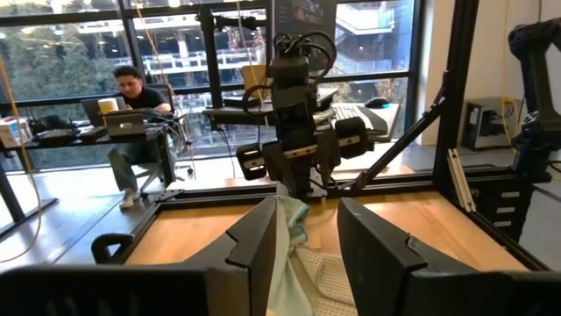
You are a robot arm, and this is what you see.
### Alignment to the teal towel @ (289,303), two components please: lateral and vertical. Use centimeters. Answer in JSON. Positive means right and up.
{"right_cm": -0.1, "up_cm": -28.4}

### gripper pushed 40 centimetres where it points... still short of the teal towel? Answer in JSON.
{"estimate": false}

